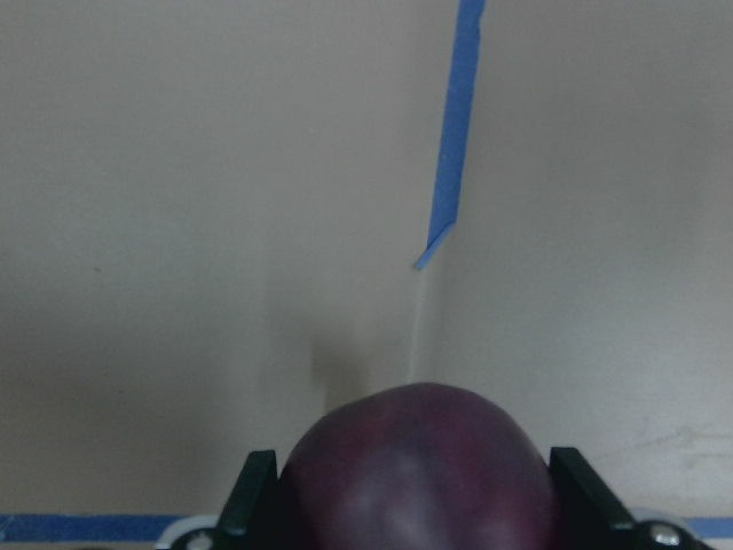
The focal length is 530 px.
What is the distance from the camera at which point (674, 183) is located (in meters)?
0.207

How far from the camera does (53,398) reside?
0.175 meters

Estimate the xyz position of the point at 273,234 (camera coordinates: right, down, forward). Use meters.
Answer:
(-0.033, -0.015, 0.182)

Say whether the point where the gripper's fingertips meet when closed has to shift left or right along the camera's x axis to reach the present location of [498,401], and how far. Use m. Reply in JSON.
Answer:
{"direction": "right", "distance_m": 0.037}

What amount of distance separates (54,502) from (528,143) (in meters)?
0.208

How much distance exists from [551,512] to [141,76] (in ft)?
0.571

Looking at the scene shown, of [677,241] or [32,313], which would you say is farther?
[677,241]

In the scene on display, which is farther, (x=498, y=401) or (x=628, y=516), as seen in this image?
(x=498, y=401)

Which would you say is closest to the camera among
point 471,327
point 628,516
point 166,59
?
point 628,516

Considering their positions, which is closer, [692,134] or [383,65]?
[383,65]

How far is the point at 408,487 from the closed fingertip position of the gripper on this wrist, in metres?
0.039

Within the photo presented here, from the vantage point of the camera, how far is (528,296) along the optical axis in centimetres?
20.2

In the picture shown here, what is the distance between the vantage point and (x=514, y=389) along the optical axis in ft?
0.671

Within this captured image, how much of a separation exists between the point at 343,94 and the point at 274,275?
0.218ft

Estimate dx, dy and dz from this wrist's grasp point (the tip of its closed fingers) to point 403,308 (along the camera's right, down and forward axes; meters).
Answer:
(0.000, -0.046, 0.033)

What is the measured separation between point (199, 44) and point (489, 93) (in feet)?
0.329

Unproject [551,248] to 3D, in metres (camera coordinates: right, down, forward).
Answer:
(0.069, -0.011, 0.201)

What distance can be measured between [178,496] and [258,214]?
103mm

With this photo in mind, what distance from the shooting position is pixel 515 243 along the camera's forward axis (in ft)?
0.651

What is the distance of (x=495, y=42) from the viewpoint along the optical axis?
189 mm

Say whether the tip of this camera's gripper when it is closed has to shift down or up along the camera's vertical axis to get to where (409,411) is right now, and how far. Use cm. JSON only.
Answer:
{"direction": "up", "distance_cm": 2.3}

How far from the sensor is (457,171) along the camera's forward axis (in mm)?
191

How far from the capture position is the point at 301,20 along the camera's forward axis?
6.95 inches

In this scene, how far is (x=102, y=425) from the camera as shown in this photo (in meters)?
0.179

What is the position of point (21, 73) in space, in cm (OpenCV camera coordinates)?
(-10.8, -6.3, 16.4)

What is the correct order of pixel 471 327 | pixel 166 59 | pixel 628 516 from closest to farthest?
1. pixel 628 516
2. pixel 166 59
3. pixel 471 327
